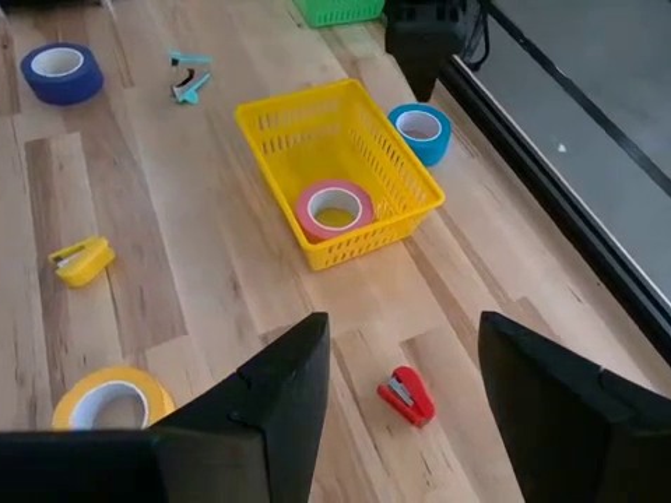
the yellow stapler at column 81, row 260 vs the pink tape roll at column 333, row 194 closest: The yellow stapler.
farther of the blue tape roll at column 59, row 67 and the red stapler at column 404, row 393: The blue tape roll.
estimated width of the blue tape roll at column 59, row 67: 0.060m.
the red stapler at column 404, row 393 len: 0.035m.
